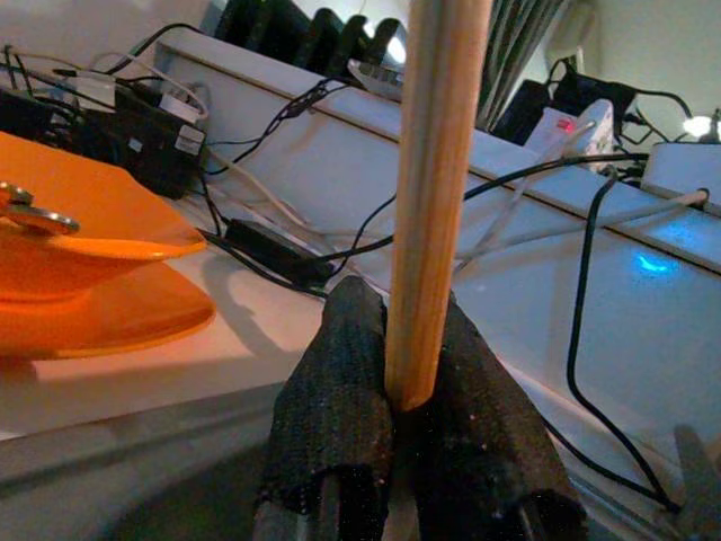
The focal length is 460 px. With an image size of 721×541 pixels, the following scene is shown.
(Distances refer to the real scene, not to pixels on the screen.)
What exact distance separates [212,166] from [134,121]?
0.115 meters

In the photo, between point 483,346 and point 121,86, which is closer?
point 483,346

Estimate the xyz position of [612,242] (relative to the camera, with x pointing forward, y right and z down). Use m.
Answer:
(0.403, 0.227, -0.021)

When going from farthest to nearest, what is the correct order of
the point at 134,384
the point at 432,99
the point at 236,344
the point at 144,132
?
the point at 144,132
the point at 236,344
the point at 134,384
the point at 432,99

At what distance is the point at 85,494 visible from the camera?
156 mm

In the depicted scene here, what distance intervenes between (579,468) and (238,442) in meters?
0.303

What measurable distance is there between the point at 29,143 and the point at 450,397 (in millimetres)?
367

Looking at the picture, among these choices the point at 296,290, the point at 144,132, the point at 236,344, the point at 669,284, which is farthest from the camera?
the point at 144,132

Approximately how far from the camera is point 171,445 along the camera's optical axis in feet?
0.650

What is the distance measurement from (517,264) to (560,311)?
0.059 metres

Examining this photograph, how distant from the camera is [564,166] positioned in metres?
0.423

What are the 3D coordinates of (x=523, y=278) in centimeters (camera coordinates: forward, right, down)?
(43.7, 15.9, 1.2)

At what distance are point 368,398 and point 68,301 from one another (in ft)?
0.835

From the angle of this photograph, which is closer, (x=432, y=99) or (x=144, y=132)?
(x=432, y=99)

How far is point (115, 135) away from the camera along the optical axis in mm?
584

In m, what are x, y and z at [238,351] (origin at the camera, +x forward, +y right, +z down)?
(0.314, -0.084, 0.059)

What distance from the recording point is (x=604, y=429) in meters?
0.393

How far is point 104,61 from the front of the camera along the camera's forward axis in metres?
0.696

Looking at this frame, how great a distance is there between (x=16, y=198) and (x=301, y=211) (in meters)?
0.424

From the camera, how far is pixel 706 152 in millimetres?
355

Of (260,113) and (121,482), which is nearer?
(121,482)

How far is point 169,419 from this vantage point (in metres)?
0.211

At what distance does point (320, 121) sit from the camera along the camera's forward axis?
0.576 metres
